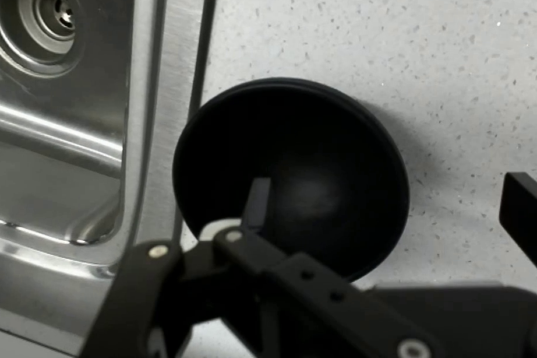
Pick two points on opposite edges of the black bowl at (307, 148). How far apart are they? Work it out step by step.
Actual size ≈ 12.3 cm
Opposite edges: (180, 137), (408, 203)
Size in the image = √((408 − 180)² + (203 − 137)²) = 237 px
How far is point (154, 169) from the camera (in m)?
0.290
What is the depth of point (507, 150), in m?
0.258
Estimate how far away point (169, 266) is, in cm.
10.2
